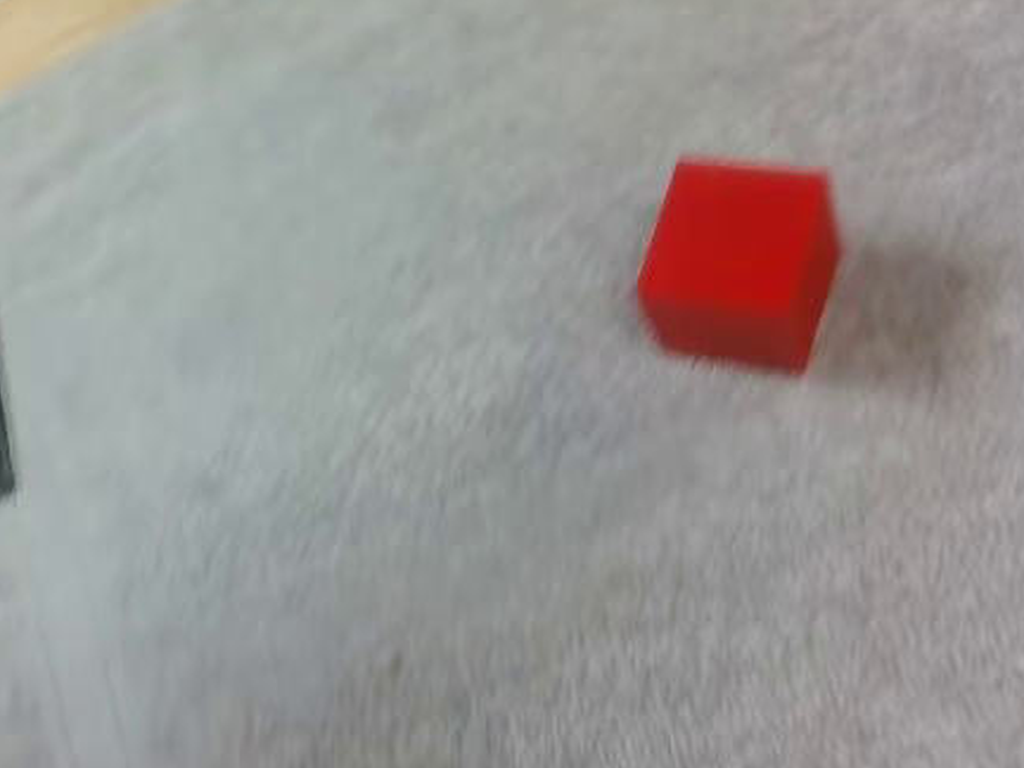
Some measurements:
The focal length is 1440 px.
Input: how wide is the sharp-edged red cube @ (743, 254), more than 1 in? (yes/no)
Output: Yes.
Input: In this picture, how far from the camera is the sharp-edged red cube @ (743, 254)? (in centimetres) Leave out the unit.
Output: 35.8
